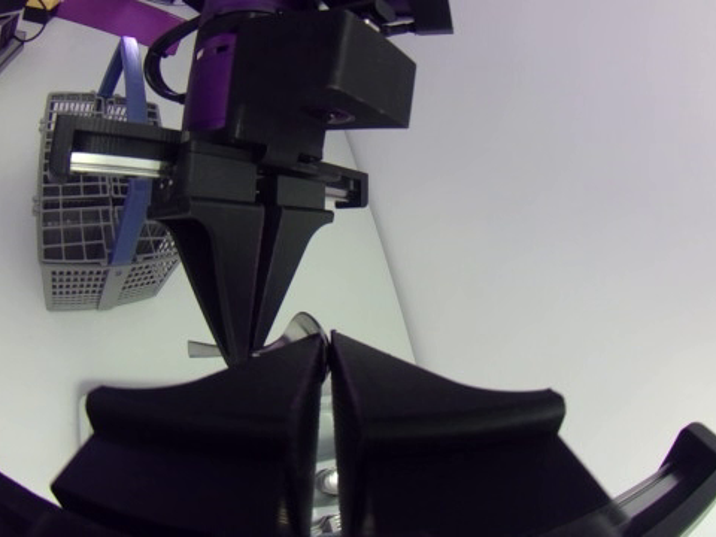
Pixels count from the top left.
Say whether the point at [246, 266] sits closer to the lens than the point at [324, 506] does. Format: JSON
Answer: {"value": true}
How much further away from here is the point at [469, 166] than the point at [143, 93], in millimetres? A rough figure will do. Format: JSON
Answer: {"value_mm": 487}
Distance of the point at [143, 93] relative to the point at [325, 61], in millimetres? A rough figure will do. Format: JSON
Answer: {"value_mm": 208}
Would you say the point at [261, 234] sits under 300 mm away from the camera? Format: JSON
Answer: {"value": true}
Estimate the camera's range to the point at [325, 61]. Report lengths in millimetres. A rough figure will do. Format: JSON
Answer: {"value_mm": 77}
